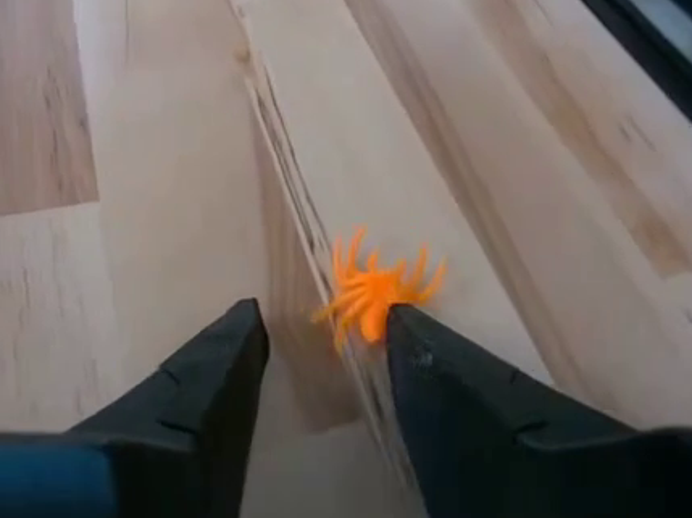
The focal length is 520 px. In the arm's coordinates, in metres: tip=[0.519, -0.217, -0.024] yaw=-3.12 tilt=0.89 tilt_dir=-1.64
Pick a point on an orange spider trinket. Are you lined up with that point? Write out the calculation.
Orange spider trinket: at (375, 288)
Where the gripper would land if lowered straight down: (329, 331)
Error right in the image ≈ 0.006 m
Error up in the image ≈ 0.003 m
Image right, in the arm's axes = (cos(yaw), sin(yaw)) = (cos(-3.12), sin(-3.12)) = (-1.000, -0.022)
Image up, in the arm's axes = (-sin(yaw), cos(yaw)) = (0.022, -1.000)
Move = error right × image right + error up × image up = 0.006 × (-1.000, -0.022) + 0.003 × (0.022, -1.000) = (-0.006, -0.003) m
New position = tip + move = (0.519, -0.217) + (-0.006, -0.003) = (0.513, -0.220) m
Distance to move = √((-0.006)² + (-0.003)²) = 0.007 m
Lined up (within 0.02 m)? 0.007 < 0.02, so yes
